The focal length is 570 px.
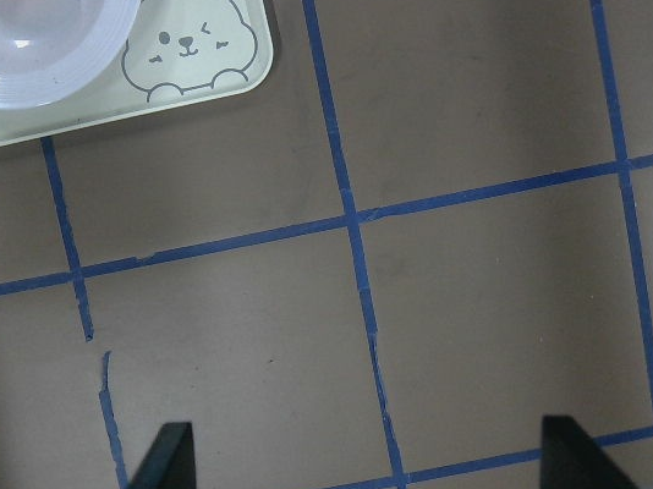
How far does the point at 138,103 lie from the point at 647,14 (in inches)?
17.07

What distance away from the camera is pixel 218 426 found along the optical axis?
1.673ft

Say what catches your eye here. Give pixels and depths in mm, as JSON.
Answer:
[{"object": "tray", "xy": [111, 99], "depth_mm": 475}, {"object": "round plate", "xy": [80, 25], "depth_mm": 467}]

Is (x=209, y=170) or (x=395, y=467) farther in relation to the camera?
(x=395, y=467)

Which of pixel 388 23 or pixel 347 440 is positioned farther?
pixel 347 440

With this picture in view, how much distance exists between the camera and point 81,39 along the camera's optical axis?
467 millimetres

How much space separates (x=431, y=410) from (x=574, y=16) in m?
0.359

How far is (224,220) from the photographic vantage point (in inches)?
19.27

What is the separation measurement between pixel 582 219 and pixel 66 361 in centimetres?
46.5

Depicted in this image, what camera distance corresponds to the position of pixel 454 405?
1.673 feet

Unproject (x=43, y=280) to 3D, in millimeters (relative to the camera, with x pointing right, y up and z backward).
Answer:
(-244, -31, -490)

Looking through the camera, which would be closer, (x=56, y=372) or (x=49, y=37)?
(x=49, y=37)

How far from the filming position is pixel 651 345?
0.504 m

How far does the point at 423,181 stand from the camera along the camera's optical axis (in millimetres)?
487

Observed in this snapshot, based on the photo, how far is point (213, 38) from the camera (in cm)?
47.0

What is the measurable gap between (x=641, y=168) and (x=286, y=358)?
0.347 metres

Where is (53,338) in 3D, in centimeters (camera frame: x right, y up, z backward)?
(-23.8, -8.2, -49.6)

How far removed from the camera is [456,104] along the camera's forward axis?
1.573 feet
